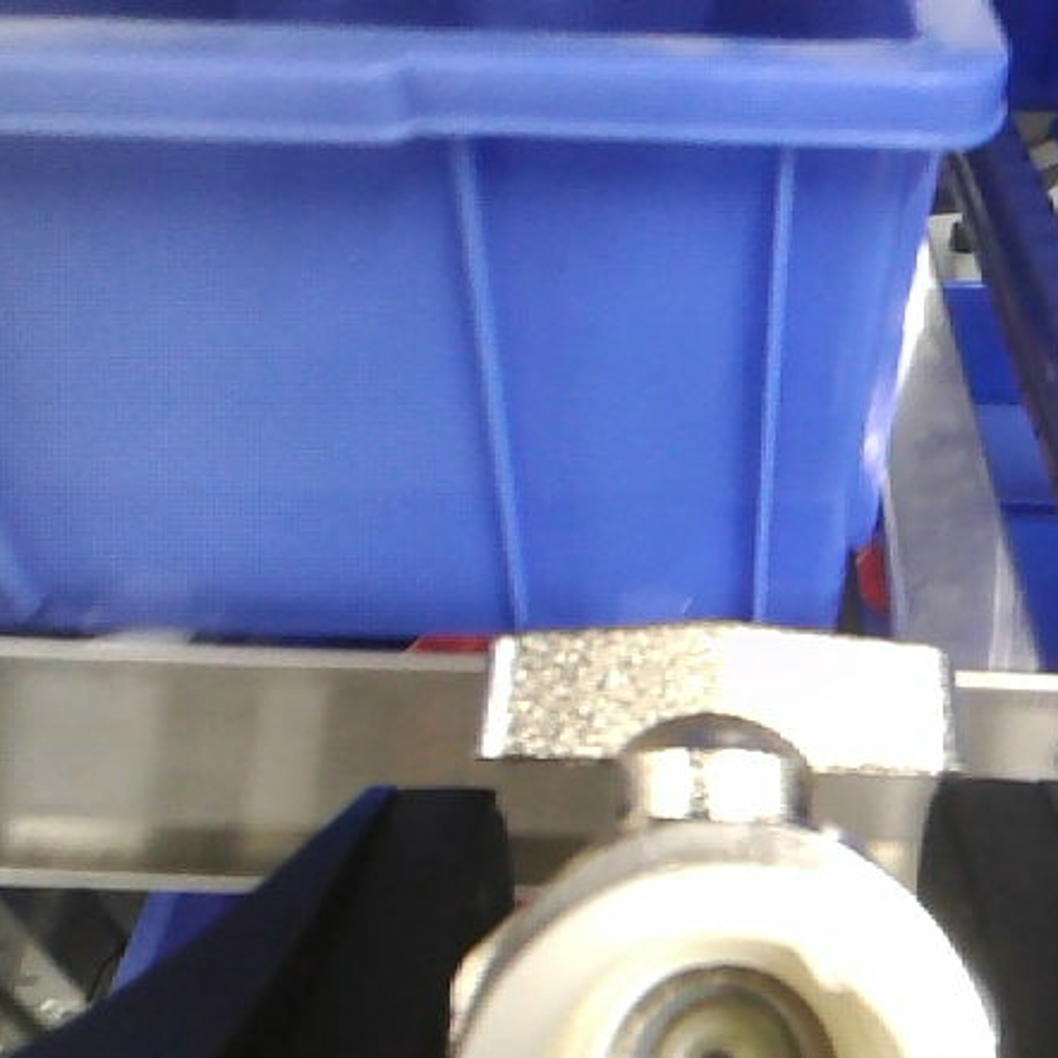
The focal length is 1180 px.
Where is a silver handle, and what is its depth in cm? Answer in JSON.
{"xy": [716, 700], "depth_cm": 10.0}
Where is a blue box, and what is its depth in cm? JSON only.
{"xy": [436, 312], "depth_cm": 27.6}
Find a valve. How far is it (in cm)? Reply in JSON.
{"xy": [724, 996], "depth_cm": 9.4}
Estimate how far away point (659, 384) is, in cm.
28.9
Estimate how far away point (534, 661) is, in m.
0.106
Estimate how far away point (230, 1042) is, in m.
0.073
